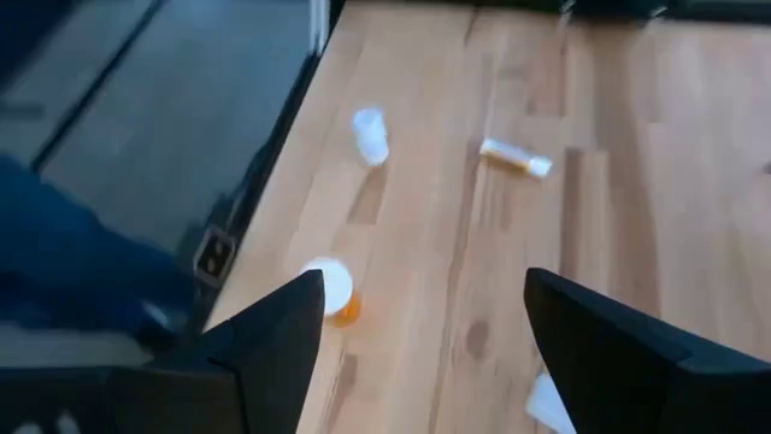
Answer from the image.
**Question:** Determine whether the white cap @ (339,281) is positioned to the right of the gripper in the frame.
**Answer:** no

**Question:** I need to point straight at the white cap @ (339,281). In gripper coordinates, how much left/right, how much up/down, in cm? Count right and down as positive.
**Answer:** (-5.4, 10.0)

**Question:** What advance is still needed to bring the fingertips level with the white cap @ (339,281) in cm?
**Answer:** 17.5

